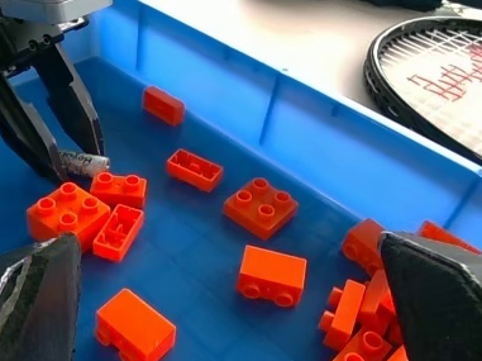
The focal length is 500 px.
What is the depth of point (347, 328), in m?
0.22
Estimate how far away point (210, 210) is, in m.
0.28
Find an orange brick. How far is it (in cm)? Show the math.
Pixel: (132, 327)
Edges: (105, 306), (162, 356)
Size in the image = √((162 - 105)² + (356 - 306)²) = 76 px
Physical size ≈ 3.2 cm
Depth = focal length · physical size / size in the image = 500 · 3.2 / 76 = 21.1 cm
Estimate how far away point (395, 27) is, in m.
0.46
